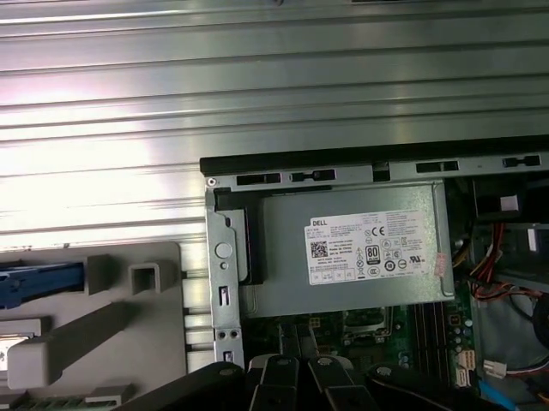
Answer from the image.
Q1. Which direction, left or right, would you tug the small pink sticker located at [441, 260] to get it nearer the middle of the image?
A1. left

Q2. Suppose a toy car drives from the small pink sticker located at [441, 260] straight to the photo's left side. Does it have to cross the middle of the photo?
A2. yes

